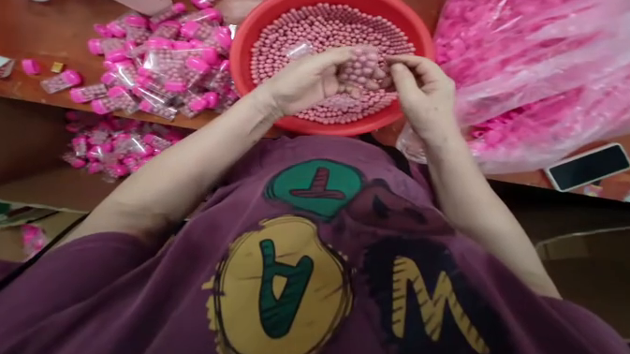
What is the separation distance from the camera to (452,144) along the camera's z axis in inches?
12.90

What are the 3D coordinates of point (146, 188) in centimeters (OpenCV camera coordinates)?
(-16.4, 1.4, 29.6)

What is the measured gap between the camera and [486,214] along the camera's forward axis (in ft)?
1.129

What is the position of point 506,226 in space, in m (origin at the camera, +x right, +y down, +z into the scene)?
(0.195, 0.061, 0.345)

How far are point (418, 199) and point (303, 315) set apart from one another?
217 mm

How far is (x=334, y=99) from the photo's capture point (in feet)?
1.727

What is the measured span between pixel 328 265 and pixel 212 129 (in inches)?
7.78

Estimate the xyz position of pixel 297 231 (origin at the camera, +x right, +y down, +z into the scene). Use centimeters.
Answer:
(-1.1, 4.2, 20.4)

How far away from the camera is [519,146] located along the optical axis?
1.934ft

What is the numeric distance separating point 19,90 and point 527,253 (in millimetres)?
874

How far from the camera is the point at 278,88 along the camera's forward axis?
29.0 cm

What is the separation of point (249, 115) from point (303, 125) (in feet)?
0.689

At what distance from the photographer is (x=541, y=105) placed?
49.8 centimetres

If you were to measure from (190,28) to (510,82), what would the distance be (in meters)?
0.533

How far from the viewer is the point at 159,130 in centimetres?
74.3

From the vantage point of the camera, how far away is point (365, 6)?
418mm

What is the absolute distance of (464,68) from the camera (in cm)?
47.2

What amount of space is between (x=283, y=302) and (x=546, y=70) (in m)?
0.496

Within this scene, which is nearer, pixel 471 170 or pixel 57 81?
pixel 471 170
